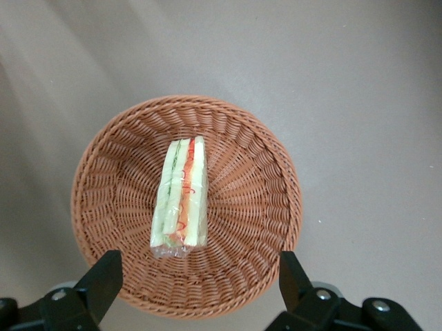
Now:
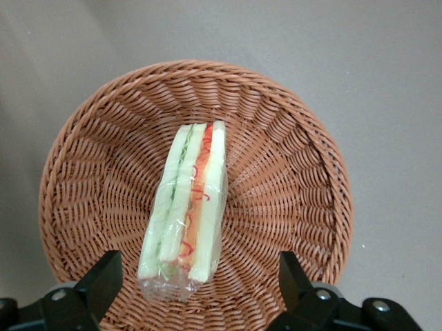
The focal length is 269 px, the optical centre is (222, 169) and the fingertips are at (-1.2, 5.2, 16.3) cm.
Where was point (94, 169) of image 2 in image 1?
[108, 180]
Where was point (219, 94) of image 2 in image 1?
[197, 117]
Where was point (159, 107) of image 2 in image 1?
[154, 129]
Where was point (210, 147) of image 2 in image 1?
[194, 156]
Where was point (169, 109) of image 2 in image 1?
[161, 130]
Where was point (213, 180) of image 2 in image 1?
[197, 179]
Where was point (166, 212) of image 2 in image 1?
[166, 203]
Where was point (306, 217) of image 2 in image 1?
[271, 202]
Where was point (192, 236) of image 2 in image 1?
[184, 217]
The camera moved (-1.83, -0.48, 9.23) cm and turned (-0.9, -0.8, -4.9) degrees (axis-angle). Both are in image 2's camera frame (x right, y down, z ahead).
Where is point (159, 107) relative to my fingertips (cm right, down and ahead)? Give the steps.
Same point in image 1: (154, 129)
Lens distortion: small
Corrected for the turn = (154, 129) rotated by (0.9, 0.8, 4.9) degrees = (162, 119)
Disparity in y = 119 - 107 = 12 px
Pixels from centre = 119 - 169 = -50 px
Depth = (focal length * move down - pixels from centre * move ahead) / disparity = (269 * (-0.48) - (-50) * 9.23) / 12 = (-129.12 - (-461.5)) / 12 = 332.38 / 12 = 27.7 cm
Right of the camera = (x - centre x) * depth / focal length = (159 - 222) * 27.7 / 269 = -6.5 cm
Down from the camera = (y - centre y) * depth / focal length = (107 - 169) * 27.7 / 269 = -6.4 cm
Offset = (right, down, depth) - fingertips = (-6.5, -6.4, 27.7) - (-1.2, 5.2, 16.3) = (-5.3, -11.6, 11.4) cm
Would the fingertips close on that exact spot? no
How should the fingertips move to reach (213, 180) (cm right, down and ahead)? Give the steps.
Same point in image 1: (197, 179)
Lens distortion: small
Corrected for the turn = (197, 179) rotated by (0.9, 0.8, 4.9) degrees = (200, 173)
Disparity in x = 200 - 213 = -13 px
Pixels from centre = 200 - 222 = -22 px
Depth = (focal length * move right - pixels from centre * move ahead) / disparity = (269 * (-1.83) - (-22) * 9.23) / (-13) = (-492.27 - (-203.06)) / (-13) = -289.21 / (-13) = 22.2 cm
Right of the camera = (x - centre x) * depth / focal length = (213 - 222) * 22.2 / 269 = -0.7 cm
Down from the camera = (y - centre y) * depth / focal length = (180 - 169) * 22.2 / 269 = 0.9 cm
Offset = (right, down, depth) - fingertips = (-0.7, 0.9, 22.2) - (-1.2, 5.2, 16.3) = (0.5, -4.3, 5.9) cm
Would the fingertips close on that exact spot? no
